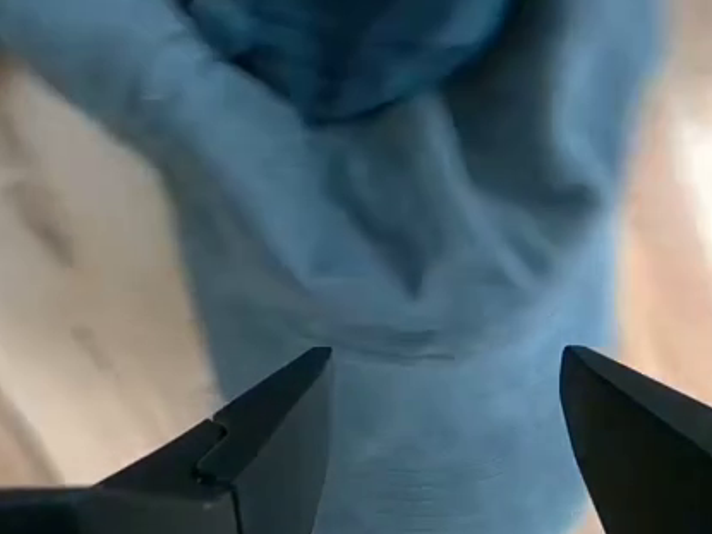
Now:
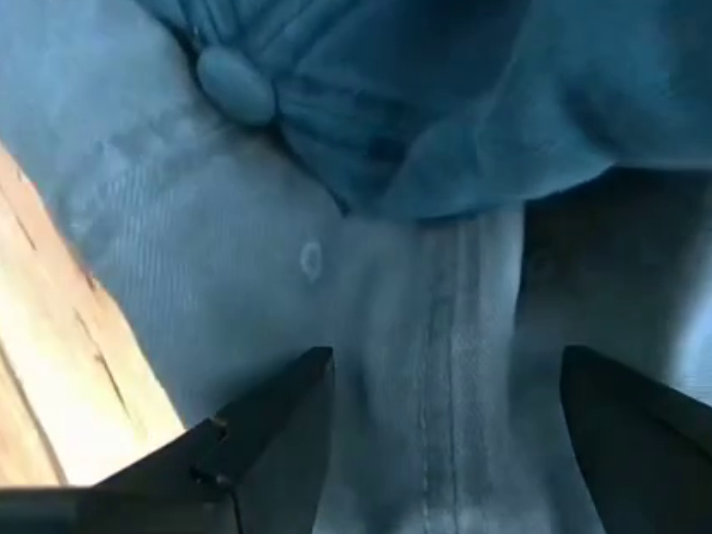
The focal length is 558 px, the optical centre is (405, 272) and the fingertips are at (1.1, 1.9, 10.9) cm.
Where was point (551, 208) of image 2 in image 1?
[455, 76]
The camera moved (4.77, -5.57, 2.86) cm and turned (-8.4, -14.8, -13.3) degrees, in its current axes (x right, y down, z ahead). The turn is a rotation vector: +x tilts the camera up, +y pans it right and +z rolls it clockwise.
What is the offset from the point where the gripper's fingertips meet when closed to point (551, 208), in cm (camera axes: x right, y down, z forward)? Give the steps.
Match in image 1: (455, 76)
Lens distortion: small
Without the rotation = (455, 76) rotated by (8.4, 14.8, 13.3) degrees = (677, -2)
Shift in y = -2 - 208 = -210 px
Pixels from centre = -2 - 272 = -274 px
Depth = (focal length * move down - pixels from centre * move ahead) / shift = (558 * (-5.57) - (-274) * 2.86) / (-210) = (-3108.06 - (-783.64)) / (-210) = -2324.42 / (-210) = 11.1 cm
Right of the camera = (x - centre x) * depth / focal length = (551 - 405) * 11.1 / 558 = 2.9 cm
Down from the camera = (y - centre y) * depth / focal length = (208 - 272) * 11.1 / 558 = -1.3 cm
From the fingertips = (right, down, depth) - fingertips = (2.9, -1.3, 11.1) - (1.1, 1.9, 10.9) = (1.8, -3.2, 0.2) cm
Between the fingers? no
